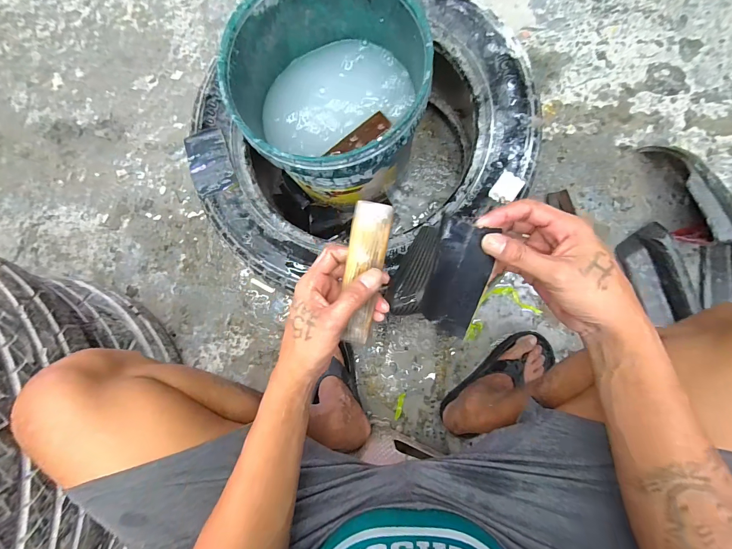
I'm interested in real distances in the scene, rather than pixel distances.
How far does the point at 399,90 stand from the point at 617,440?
0.578 meters

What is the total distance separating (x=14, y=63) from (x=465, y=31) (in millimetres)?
1244

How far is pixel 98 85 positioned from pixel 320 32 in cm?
71.7

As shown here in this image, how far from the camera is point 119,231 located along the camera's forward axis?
2.791ft

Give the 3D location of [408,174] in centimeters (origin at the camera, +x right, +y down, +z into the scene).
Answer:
(9.8, -23.3, 78.1)

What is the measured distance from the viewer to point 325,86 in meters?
0.617

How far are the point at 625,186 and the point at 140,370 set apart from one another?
37.18 inches

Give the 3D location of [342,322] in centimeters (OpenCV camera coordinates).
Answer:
(-2.2, 4.4, 31.1)

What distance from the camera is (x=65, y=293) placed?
2.040 ft

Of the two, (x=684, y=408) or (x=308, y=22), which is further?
(x=308, y=22)

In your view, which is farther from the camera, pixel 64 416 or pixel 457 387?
pixel 457 387

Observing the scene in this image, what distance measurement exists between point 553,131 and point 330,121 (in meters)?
0.514

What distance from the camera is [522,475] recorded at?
0.367 m

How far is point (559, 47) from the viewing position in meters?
0.795

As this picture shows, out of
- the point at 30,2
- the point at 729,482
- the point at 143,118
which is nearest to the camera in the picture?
the point at 729,482

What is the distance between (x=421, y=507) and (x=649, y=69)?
1.013m

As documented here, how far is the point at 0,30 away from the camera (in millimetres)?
985

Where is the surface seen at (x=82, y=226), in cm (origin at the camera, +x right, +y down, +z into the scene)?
(-73.1, -12.3, 87.0)

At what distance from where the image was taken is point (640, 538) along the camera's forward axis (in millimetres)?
273

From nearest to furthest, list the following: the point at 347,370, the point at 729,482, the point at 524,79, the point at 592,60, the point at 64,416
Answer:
the point at 729,482
the point at 64,416
the point at 524,79
the point at 347,370
the point at 592,60

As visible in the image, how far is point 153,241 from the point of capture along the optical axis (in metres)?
0.833

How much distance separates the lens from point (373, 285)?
32.0 cm

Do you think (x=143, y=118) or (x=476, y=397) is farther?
(x=143, y=118)
